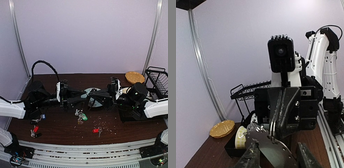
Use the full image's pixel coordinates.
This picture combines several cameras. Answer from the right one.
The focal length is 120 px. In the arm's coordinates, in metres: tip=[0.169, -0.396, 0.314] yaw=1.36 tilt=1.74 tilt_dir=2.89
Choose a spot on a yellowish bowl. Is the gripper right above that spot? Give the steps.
Yellowish bowl: at (241, 137)
Spot straight below the gripper: (281, 154)
Offset right in the image ≈ -0.213 m
Offset up in the image ≈ 0.299 m
Image right, in the arm's axes = (cos(yaw), sin(yaw)) = (cos(1.36), sin(1.36)) = (0.209, 0.978)
Image up, in the arm's axes = (-sin(yaw), cos(yaw)) = (-0.978, 0.209)
Move = offset right × image right + offset up × image up = -0.213 × (0.209, 0.978) + 0.299 × (-0.978, 0.209) = (-0.337, -0.146) m
Goal = tip + move = (0.169, -0.396) + (-0.337, -0.146) = (-0.168, -0.542) m
Distance to move = √((-0.337)² + (-0.146)²) = 0.367 m
Lined up (within 0.02 m)? 0.367 ≥ 0.02, so no
